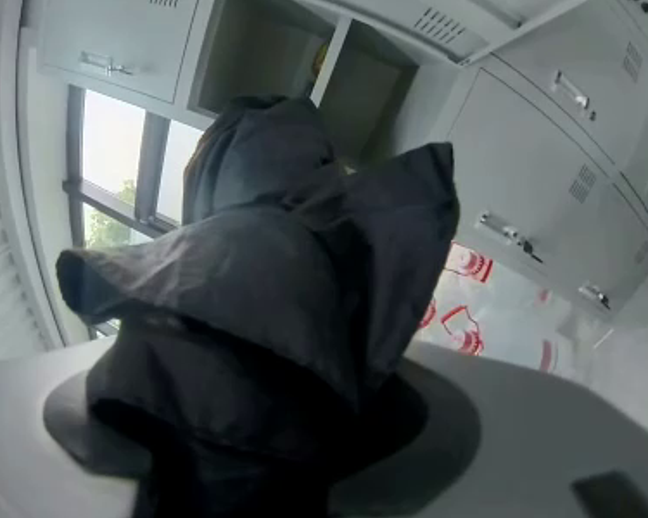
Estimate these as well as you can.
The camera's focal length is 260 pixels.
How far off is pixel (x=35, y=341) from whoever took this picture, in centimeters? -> It's roughly 175 centimeters from the lens.
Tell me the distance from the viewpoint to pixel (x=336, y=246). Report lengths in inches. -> Close to 5 inches.
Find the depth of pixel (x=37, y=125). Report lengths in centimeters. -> The camera is 74 centimeters from pixel (x=37, y=125).
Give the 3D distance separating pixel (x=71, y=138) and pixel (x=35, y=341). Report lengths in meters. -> They're about 2.38 meters apart.
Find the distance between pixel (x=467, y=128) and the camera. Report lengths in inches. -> About 16 inches from the camera.
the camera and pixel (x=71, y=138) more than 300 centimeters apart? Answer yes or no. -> no
